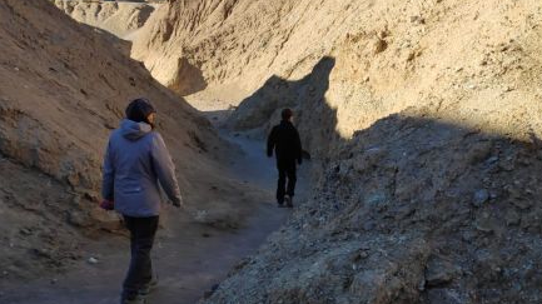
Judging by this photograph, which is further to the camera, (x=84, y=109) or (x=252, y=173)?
(x=252, y=173)

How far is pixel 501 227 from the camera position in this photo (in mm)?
3395

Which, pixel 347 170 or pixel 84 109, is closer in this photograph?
pixel 347 170

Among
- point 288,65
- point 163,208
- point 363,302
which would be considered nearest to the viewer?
point 363,302

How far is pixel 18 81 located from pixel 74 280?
3.22 meters

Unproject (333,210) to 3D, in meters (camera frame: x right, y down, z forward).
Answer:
(0.36, 0.34, 4.16)

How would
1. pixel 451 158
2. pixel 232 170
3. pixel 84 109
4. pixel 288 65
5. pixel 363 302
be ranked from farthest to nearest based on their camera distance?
pixel 288 65 > pixel 232 170 > pixel 84 109 > pixel 451 158 > pixel 363 302

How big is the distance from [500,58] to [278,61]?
1868 cm

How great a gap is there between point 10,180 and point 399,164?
168 inches

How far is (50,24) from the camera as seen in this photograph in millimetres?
11608

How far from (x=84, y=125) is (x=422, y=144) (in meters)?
5.60

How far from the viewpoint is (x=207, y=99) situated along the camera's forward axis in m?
24.0

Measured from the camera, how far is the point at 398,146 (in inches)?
166

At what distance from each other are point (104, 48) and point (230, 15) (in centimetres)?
1509

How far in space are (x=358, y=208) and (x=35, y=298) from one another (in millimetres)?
3012

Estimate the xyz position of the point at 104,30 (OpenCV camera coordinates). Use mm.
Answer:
(-9265, -6766, 38905)

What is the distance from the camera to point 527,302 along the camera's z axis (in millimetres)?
3147

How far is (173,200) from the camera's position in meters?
5.15

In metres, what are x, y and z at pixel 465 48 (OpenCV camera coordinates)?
(1.35, -0.73, 5.10)

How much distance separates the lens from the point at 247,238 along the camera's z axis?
789 cm

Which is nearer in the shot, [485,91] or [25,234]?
[485,91]

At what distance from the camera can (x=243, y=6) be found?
27.6 metres

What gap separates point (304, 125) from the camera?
1321cm
